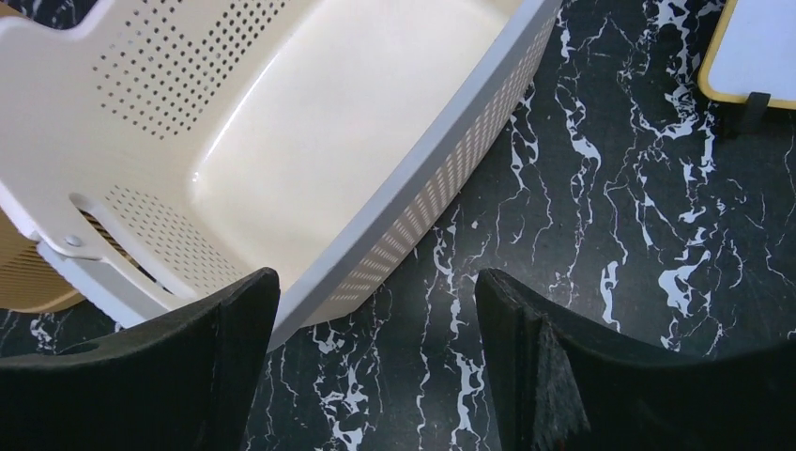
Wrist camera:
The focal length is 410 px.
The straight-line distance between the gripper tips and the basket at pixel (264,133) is 32.2 centimeters.
